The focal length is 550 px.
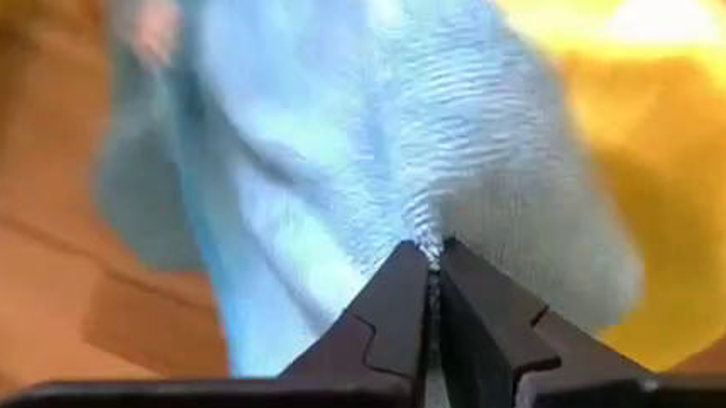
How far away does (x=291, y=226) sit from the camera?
0.471ft

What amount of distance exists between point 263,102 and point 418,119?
0.204 ft

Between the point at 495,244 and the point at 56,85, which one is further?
the point at 56,85

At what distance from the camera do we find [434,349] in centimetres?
9.6

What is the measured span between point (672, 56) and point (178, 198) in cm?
18.8

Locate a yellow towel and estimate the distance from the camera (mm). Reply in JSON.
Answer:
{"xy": [645, 119], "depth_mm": 147}

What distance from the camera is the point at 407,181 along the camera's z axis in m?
0.116

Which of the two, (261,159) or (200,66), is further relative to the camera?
(200,66)

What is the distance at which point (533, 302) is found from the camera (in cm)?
7.7

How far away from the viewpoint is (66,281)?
26.4 centimetres

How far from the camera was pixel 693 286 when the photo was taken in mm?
182

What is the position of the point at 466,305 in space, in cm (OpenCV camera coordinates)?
(1.5, 1.4, 7.9)

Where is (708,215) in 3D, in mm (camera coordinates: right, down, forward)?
(106, 4, 163)

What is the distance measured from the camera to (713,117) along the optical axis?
0.145 metres

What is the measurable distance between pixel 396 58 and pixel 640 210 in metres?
0.091

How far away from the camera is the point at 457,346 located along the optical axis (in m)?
0.085

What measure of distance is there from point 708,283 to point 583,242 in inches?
3.43

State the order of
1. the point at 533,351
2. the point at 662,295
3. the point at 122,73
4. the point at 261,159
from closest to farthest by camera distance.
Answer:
1. the point at 533,351
2. the point at 261,159
3. the point at 662,295
4. the point at 122,73
